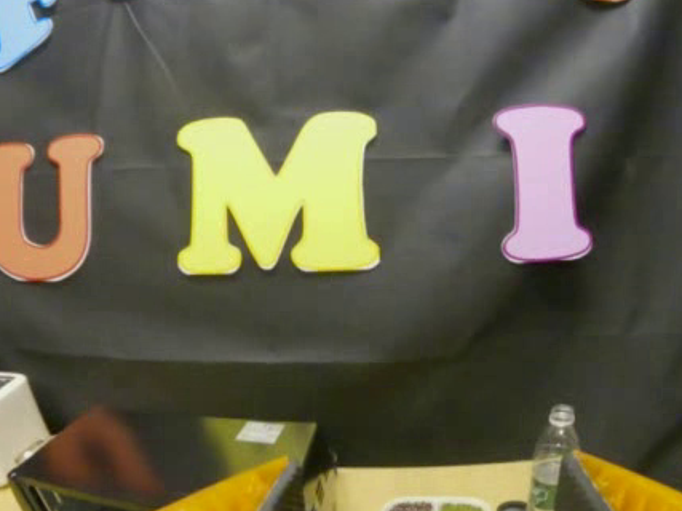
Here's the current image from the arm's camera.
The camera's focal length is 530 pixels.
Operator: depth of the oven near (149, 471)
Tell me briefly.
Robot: About 50.7 centimetres from the camera.
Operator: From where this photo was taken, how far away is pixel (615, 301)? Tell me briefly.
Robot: Roughly 82.4 centimetres from the viewpoint.
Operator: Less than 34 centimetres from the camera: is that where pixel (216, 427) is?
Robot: no
